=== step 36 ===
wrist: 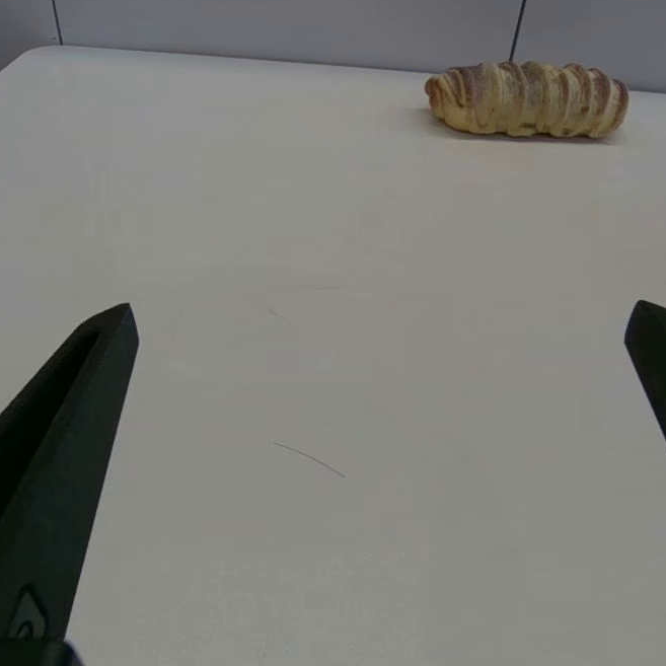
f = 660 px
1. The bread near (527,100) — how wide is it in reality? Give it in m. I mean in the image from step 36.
Around 0.054 meters
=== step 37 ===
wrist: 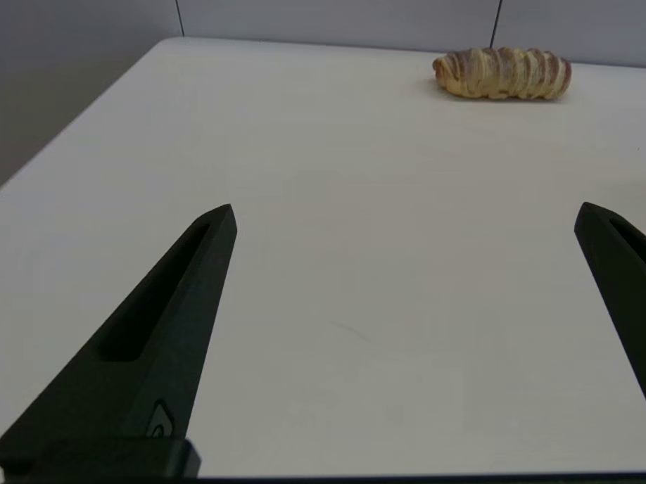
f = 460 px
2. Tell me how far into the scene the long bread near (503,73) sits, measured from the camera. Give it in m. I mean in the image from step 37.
Around 0.476 meters
